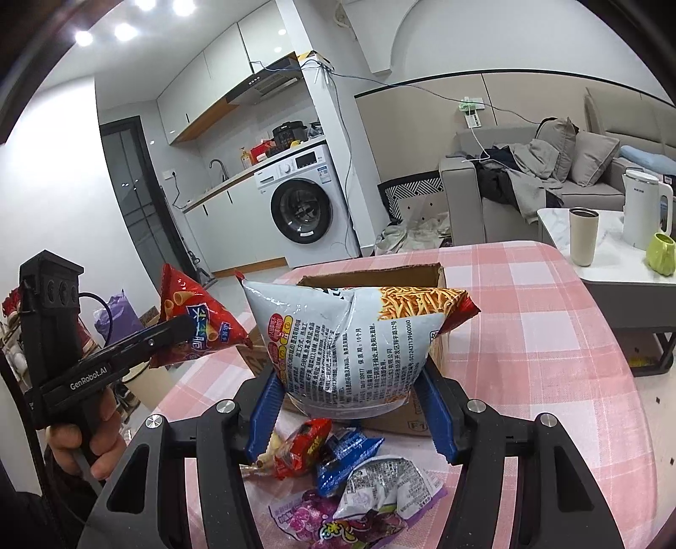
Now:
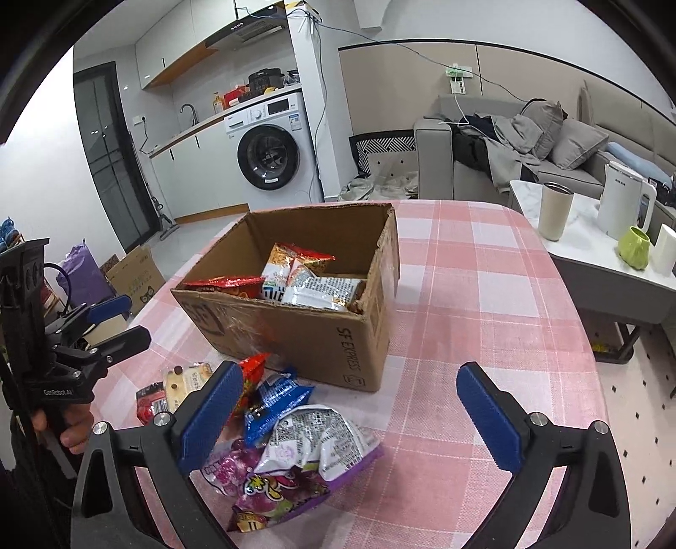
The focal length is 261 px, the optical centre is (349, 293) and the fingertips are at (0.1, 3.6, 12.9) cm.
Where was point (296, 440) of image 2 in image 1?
[371, 487]
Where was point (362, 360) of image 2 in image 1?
[424, 406]
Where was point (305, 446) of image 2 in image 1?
[379, 491]
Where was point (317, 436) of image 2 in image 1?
[391, 482]
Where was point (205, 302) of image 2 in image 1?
[271, 356]
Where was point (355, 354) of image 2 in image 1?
[418, 401]
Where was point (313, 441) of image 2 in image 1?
[386, 487]
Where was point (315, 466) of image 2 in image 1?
[391, 508]
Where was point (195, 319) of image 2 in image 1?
[259, 372]
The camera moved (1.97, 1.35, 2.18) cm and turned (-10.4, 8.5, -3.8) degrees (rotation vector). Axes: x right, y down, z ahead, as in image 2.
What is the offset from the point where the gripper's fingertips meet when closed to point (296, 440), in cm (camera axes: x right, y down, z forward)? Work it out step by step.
Same point in image 1: (371, 487)
Lens distortion: too large to triangulate
Depth ≈ 15.6 cm
Right of the camera ≈ -3.7 cm
Down from the camera ≈ 10.2 cm
From the fingertips = (right, down, depth) - fingertips = (-3.7, 10.2, 15.6) - (0.1, 3.6, 12.9) = (-3.8, 6.6, 2.7) cm
Between the fingers? no
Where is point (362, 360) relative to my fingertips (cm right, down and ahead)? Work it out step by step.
Same point in image 1: (424, 406)
Lens distortion: too large to triangulate
Depth ≈ 19.8 cm
Right of the camera = (x - centre x) * depth / focal length = (362 - 349) * 19.8 / 261 = 1.0 cm
Down from the camera = (y - centre y) * depth / focal length = (360 - 293) * 19.8 / 261 = 5.1 cm
From the fingertips = (right, down, depth) - fingertips = (1.0, 5.1, 19.8) - (0.1, 3.6, 12.9) = (0.9, 1.5, 6.9) cm
Between the fingers? no
